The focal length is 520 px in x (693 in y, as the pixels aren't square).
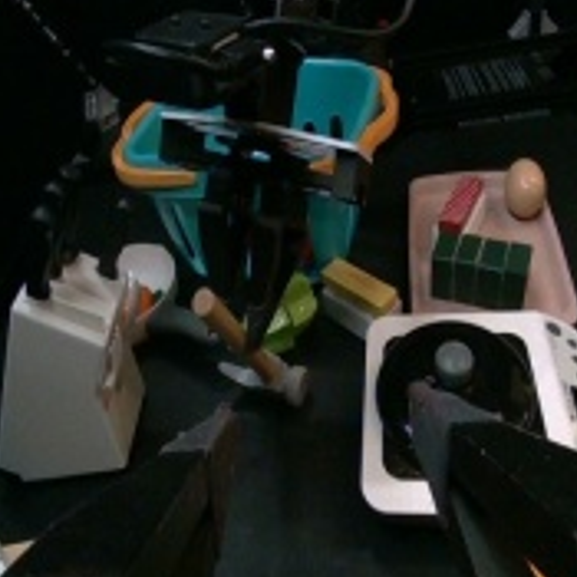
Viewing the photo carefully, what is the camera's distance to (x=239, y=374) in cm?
49.4

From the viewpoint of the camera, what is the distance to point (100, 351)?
40.3cm

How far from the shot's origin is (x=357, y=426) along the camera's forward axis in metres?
0.435

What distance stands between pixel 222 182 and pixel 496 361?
227mm

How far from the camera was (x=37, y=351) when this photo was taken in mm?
406

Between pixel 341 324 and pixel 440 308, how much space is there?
0.098 m

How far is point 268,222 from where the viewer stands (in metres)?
0.313

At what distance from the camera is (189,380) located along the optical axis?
500 millimetres

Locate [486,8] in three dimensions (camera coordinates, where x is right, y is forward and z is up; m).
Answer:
(0.311, 0.817, 0.330)

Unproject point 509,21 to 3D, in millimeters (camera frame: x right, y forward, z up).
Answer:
(354, 829, 321)

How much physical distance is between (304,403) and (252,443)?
5.5 centimetres

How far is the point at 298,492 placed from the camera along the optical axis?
40.4 centimetres

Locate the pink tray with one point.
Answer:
(548,272)

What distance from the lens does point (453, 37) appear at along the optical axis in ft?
2.724

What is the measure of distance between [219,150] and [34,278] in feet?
0.631
